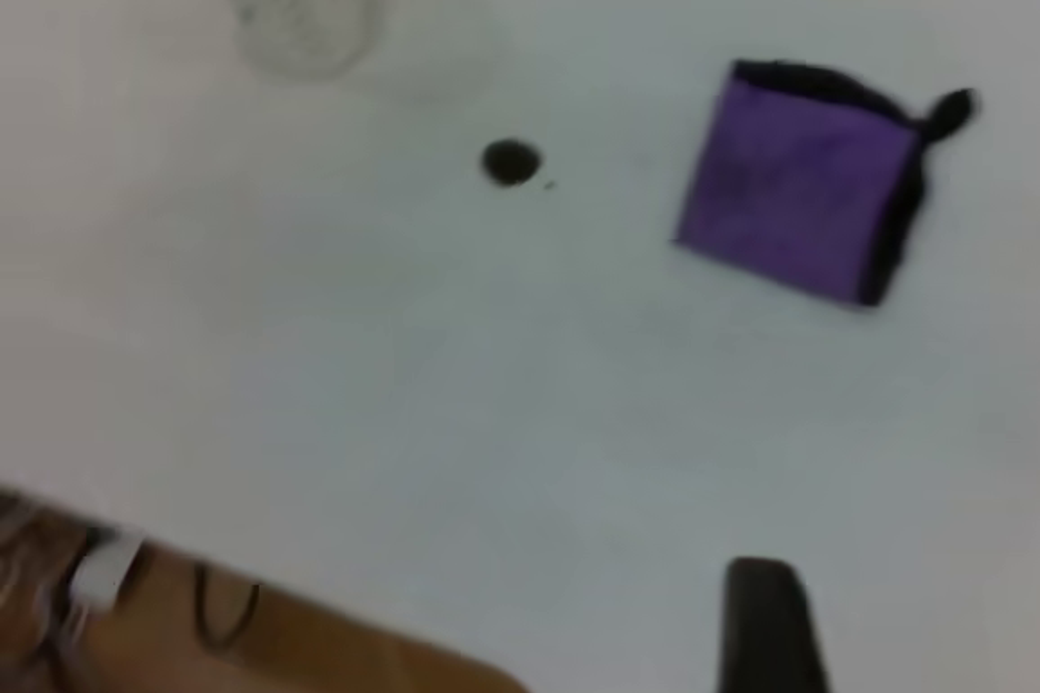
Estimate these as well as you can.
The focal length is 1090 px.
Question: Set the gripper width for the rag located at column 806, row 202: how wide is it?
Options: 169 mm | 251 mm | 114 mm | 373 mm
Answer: 114 mm

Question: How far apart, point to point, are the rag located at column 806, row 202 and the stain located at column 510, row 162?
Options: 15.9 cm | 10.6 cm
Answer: 15.9 cm

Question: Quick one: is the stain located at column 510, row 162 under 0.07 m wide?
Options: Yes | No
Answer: Yes

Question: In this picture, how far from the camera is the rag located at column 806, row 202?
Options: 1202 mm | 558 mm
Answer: 558 mm

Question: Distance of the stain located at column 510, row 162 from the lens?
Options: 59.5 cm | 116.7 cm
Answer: 59.5 cm

